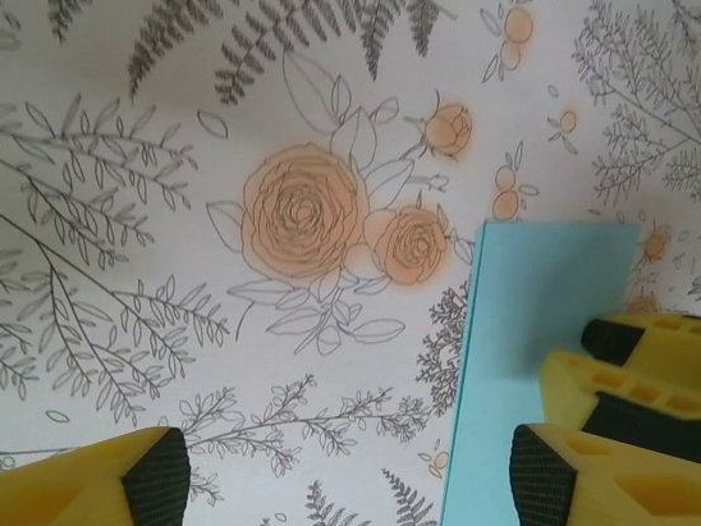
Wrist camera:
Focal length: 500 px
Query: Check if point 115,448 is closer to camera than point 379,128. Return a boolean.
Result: True
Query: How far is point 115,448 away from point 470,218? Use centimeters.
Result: 13.5 centimetres
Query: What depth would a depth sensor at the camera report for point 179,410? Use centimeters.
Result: 14.0 centimetres
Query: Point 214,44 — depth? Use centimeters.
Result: 12.4 centimetres
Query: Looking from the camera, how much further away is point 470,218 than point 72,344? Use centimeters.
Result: 5.5 centimetres
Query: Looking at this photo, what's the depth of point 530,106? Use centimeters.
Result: 18.1 centimetres
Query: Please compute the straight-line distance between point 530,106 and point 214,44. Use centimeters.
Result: 11.4 centimetres
